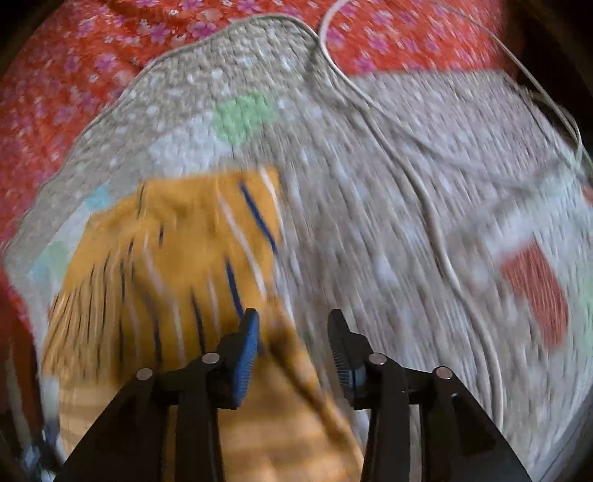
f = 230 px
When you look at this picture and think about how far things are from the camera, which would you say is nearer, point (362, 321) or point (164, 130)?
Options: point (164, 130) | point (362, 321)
point (362, 321)
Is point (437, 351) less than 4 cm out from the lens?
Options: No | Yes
No
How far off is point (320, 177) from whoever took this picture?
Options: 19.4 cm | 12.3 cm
19.4 cm
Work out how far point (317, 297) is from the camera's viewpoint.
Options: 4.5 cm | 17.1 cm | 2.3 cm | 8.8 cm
17.1 cm
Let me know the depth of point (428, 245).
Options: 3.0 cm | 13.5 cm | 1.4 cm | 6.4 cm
13.5 cm
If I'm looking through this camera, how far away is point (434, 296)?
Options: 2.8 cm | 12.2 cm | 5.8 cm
12.2 cm
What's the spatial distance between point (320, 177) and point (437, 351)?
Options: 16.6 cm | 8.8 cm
16.6 cm
